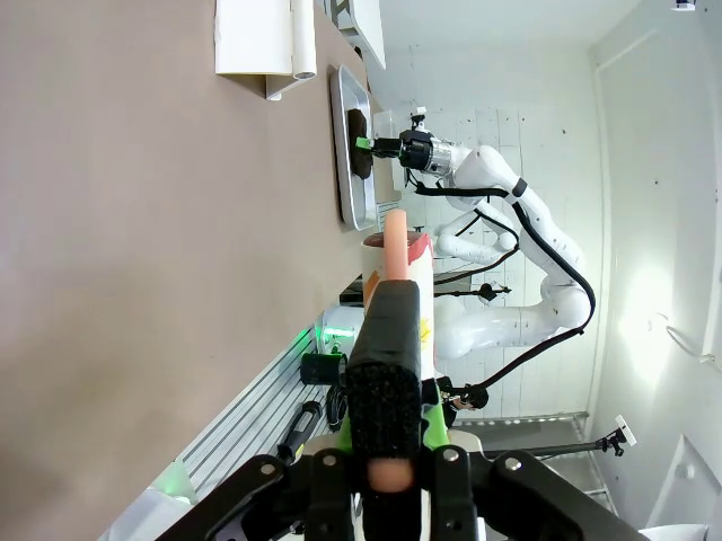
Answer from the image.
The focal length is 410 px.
Input: Of the spot at pixel (679,452) and the spot at pixel (602,67), which is a longer way from the camera?
Output: spot at pixel (602,67)
Input: Of the spot at pixel (681,154) and the spot at pixel (185,298), which is a longer way from the camera?
Output: spot at pixel (681,154)
Input: Of the spot at pixel (686,466) and the spot at pixel (588,195), which is a longer way from the camera?
Output: spot at pixel (588,195)
Input: Give me the depth of the spot at pixel (582,122). Use feet. Roughly is fine. Number only.
Output: 11
Input: Taking depth into account, what's the distance between the spot at pixel (681,154) and the spot at pixel (185,298) (feet)? Roughly is fine. Number only.
Output: 10
